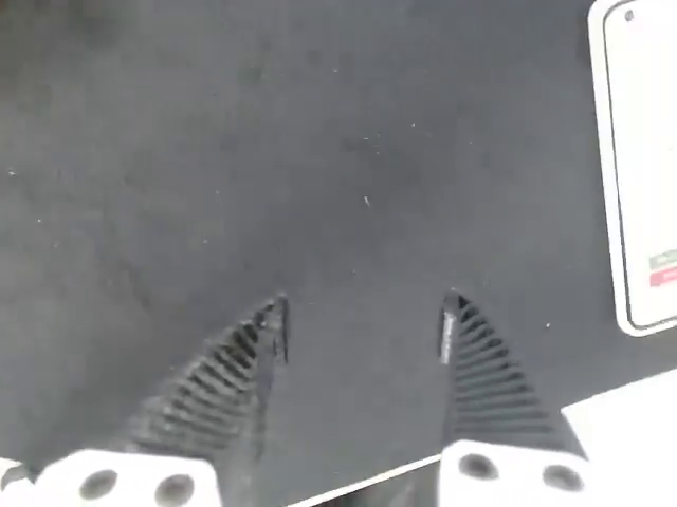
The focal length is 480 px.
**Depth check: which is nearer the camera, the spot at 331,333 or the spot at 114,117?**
The spot at 114,117.

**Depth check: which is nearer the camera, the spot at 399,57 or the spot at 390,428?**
The spot at 399,57.

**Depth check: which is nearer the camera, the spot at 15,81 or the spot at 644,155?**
The spot at 15,81.

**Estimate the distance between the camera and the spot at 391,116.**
0.203 meters.

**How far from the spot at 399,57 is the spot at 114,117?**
0.116 meters.

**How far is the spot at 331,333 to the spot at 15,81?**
0.166 meters.

